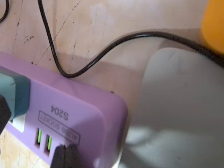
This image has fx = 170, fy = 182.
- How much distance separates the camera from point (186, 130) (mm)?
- It's 95 millimeters away.
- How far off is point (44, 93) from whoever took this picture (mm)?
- 102 millimeters from the camera.
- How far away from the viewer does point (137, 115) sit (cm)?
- It's roughly 10.3 centimeters from the lens.
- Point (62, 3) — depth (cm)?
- Its depth is about 12.5 centimeters.
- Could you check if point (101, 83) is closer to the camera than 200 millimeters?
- Yes
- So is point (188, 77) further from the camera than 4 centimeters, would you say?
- Yes
